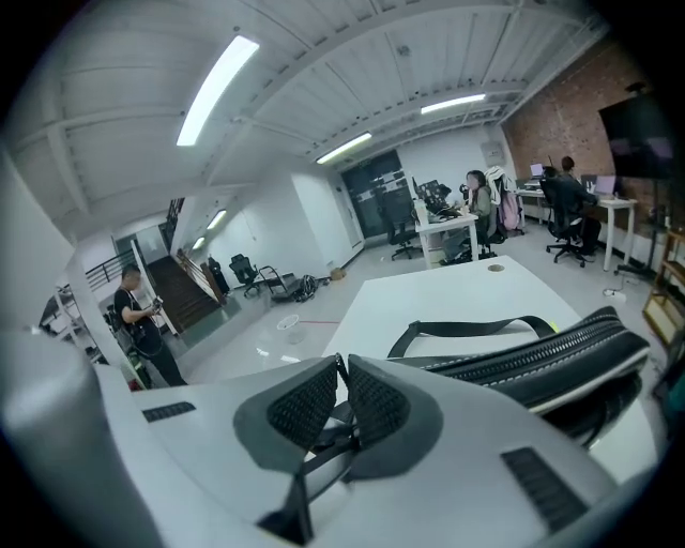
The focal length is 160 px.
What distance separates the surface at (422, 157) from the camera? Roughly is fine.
~2.9 metres
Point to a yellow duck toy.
I can't find the yellow duck toy in this picture.
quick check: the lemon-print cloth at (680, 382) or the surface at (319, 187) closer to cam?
I can't spot any lemon-print cloth.
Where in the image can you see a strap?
(471, 325)
